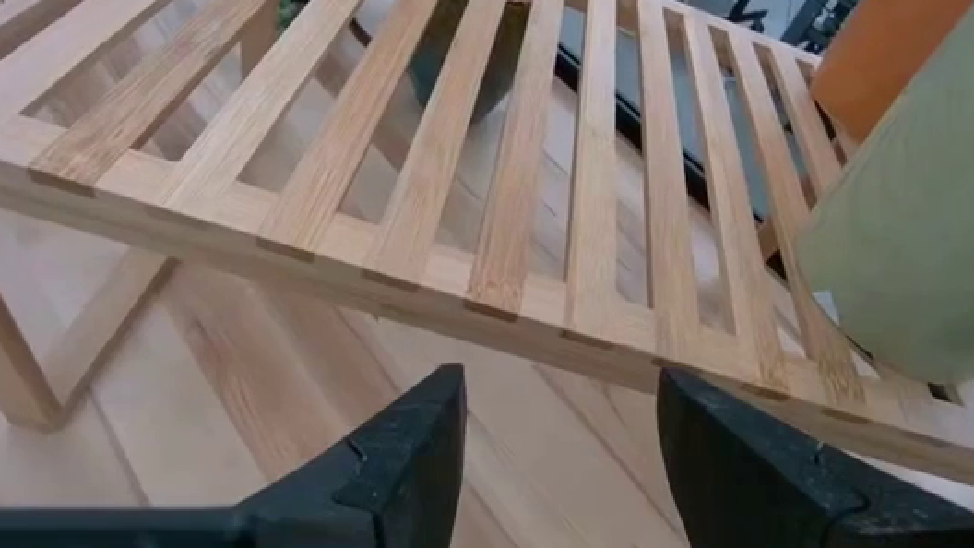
Q1. How far ahead of your fingertips is the pale green mug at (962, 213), counting only the way the gripper faces (cm)?
A1. Estimated 6.4 cm.

Q2. Tell me whether the pale green mug is above or below the gripper axis in the wrist view, and how far. Answer in cm.
A2. Roughly 1.8 cm up.

Q3. Do we move right or left to line up with the pale green mug?
A3. From what I can see, right.

